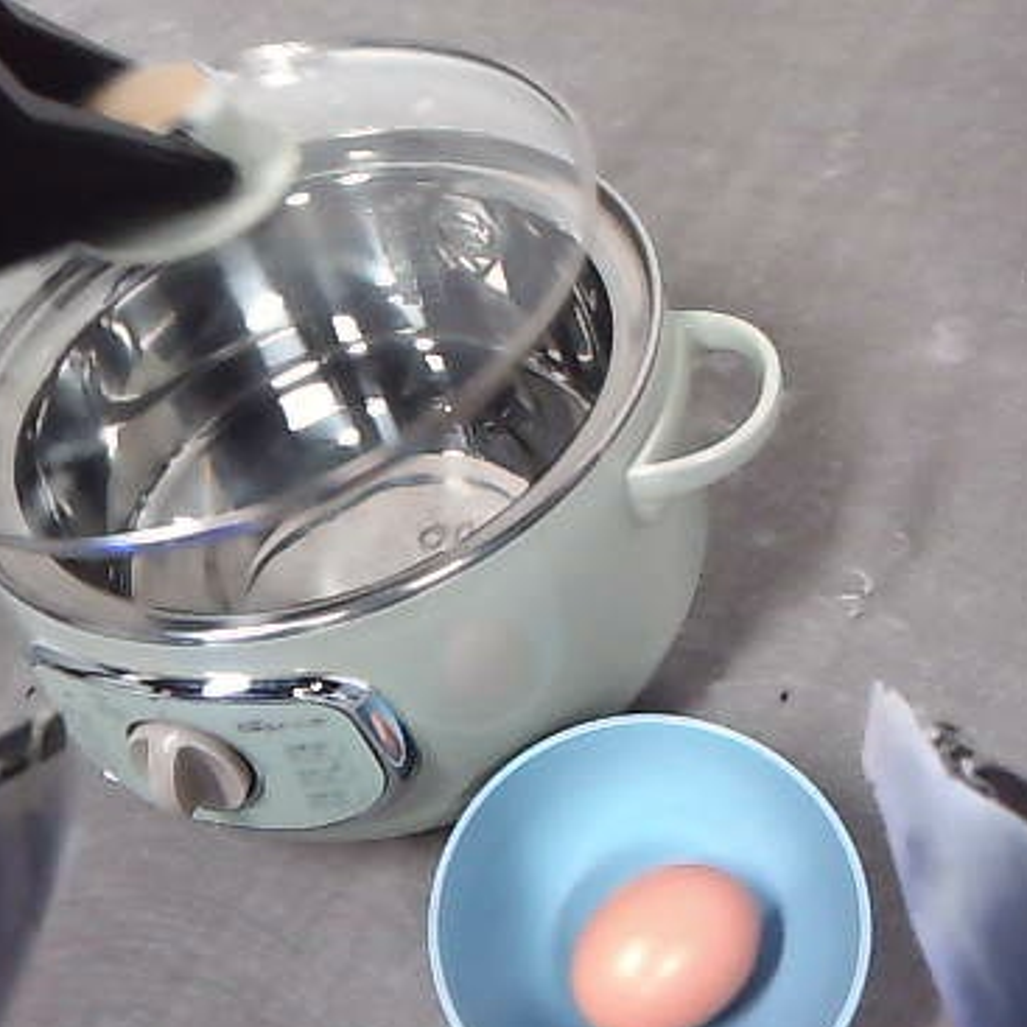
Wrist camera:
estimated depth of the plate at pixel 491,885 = 38.1 centimeters
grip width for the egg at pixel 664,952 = 5.8 centimeters
